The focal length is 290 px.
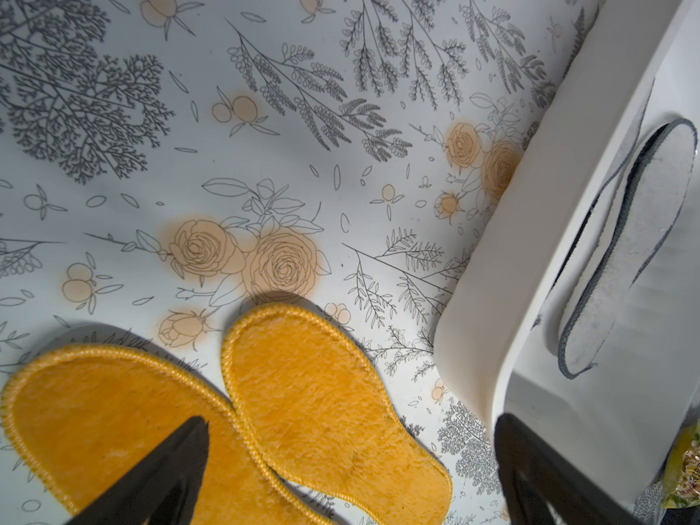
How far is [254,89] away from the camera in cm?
14.3

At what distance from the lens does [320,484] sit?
187mm

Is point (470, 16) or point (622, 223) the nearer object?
point (470, 16)

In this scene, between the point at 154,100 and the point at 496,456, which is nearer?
the point at 496,456

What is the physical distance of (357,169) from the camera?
172 millimetres

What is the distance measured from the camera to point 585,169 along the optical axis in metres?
0.154

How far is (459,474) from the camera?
259mm

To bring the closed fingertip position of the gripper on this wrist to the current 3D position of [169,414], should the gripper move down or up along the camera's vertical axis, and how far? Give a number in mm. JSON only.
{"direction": "down", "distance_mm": 21}

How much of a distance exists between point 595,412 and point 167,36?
0.424m

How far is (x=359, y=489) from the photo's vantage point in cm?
20.0

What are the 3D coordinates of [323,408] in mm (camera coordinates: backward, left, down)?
(-183, 16, 85)

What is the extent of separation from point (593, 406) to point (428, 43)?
34.0 centimetres

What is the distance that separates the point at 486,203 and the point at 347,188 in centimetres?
11.2

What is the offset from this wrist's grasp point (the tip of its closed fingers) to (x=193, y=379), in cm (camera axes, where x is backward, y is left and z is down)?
(-5.6, 8.0, 0.7)

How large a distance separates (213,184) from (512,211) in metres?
0.178

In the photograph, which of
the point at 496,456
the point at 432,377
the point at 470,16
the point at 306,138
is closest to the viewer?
the point at 496,456

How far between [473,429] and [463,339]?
125 millimetres

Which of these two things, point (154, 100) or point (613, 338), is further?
point (613, 338)

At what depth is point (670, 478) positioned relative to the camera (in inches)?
16.84

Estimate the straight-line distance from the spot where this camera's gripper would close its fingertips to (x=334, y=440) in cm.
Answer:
11.0

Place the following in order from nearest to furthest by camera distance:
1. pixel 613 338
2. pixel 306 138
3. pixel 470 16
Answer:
pixel 306 138, pixel 470 16, pixel 613 338

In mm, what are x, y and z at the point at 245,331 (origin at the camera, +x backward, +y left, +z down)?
(-152, 54, 34)

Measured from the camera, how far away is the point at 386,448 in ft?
0.673

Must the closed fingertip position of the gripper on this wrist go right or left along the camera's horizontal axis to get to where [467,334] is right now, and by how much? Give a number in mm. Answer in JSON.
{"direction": "right", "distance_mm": 71}

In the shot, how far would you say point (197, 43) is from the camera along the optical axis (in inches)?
5.13

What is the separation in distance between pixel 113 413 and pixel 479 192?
0.801ft

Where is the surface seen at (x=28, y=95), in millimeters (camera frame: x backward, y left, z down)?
(-111, 124, -60)
